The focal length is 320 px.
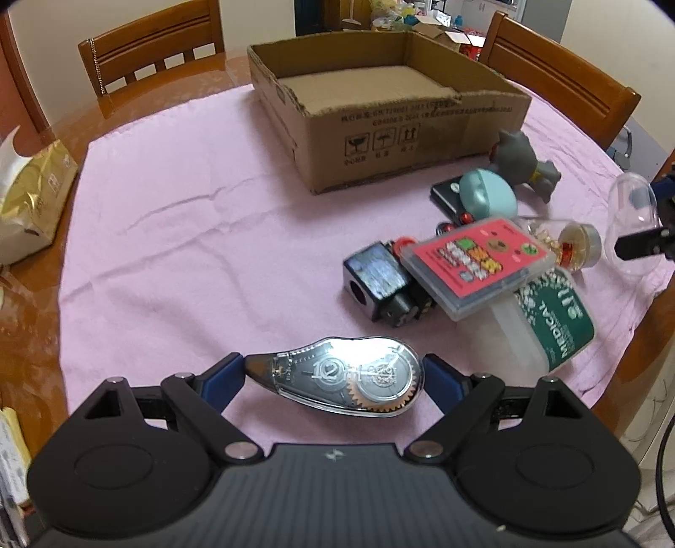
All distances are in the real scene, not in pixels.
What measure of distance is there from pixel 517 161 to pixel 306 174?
0.643 ft

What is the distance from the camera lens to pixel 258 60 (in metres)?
0.266

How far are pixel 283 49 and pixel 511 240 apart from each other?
367 millimetres

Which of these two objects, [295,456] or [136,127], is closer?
[295,456]

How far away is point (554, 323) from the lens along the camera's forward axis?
14.9 cm

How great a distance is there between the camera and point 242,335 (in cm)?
18.8

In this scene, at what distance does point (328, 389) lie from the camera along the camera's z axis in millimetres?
136

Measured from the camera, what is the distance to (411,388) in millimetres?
133

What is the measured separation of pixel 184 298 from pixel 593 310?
324 millimetres

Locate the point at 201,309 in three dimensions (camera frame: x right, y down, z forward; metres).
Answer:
(-0.087, 0.018, 0.196)

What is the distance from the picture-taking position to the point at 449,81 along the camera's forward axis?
0.344m

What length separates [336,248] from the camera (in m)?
0.225

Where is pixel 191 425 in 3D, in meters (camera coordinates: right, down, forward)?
(-0.036, 0.036, 0.068)

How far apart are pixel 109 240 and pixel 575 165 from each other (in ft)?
1.768

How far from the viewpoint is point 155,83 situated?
1.379 feet

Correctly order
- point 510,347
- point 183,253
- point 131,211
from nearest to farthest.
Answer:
point 510,347
point 183,253
point 131,211

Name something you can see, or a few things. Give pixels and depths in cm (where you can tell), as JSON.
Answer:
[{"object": "clear correction-tape dispenser", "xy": [342, 382]}, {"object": "pink cloth", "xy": [190, 219], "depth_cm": 23.7}, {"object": "black cube", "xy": [376, 278], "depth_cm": 18.0}, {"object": "red card case", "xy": [477, 257], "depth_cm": 16.5}, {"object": "white MEDICAL bottle", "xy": [544, 321], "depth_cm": 15.0}, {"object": "gold tissue pack", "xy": [30, 198]}]

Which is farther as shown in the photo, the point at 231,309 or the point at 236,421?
the point at 231,309
